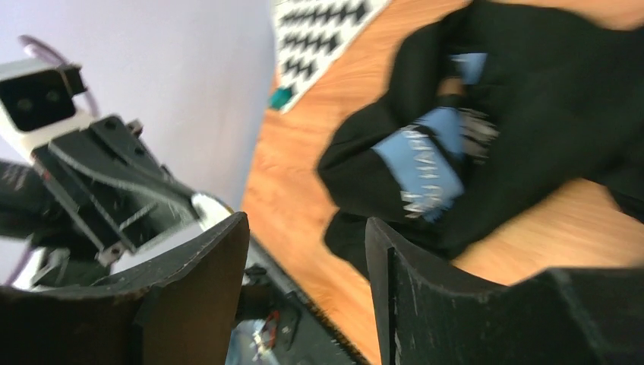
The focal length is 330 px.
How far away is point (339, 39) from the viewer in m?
0.561

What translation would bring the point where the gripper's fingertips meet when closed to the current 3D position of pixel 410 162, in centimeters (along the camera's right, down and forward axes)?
(7.9, -3.2, 10.9)

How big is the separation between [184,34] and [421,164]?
65.4 cm

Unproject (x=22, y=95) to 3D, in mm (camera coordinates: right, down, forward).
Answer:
(-204, -59, 222)

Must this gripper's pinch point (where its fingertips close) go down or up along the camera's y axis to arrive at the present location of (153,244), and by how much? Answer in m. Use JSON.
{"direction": "down", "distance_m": 0.029}

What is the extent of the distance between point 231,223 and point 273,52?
2.512 ft

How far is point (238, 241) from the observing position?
0.426 feet

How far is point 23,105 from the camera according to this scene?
0.738 feet

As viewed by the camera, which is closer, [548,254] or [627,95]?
[627,95]

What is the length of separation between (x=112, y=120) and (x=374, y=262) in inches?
9.22

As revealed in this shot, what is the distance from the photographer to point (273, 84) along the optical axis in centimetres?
76.8

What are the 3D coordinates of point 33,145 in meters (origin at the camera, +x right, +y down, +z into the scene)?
(-0.204, -0.025, 0.231)

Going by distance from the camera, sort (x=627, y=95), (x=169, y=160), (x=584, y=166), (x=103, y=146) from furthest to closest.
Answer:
(x=169, y=160) > (x=103, y=146) > (x=584, y=166) > (x=627, y=95)

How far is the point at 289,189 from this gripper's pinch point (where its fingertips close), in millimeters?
474

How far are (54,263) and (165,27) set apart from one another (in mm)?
544

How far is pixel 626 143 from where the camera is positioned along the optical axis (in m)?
0.195

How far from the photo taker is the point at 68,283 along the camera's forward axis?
32.4cm

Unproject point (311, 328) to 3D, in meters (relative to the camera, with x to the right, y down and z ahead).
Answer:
(-0.010, 0.222, 0.488)

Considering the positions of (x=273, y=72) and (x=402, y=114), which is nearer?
(x=402, y=114)

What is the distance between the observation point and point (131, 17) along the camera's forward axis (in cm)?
64.8

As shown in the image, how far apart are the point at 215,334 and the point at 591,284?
100 mm

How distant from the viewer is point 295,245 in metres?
0.573

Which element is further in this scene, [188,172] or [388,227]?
[188,172]

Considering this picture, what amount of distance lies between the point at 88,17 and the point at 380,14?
0.550 metres

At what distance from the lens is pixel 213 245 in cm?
10.2

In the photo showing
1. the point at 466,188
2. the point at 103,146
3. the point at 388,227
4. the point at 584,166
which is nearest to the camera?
the point at 388,227

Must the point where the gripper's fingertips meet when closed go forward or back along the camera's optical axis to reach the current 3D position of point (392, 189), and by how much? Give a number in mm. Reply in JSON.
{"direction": "forward", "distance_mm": 112}
